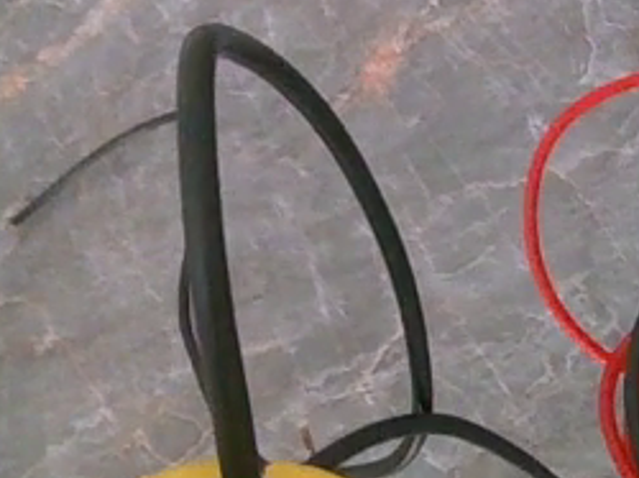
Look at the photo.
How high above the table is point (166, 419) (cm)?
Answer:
0cm
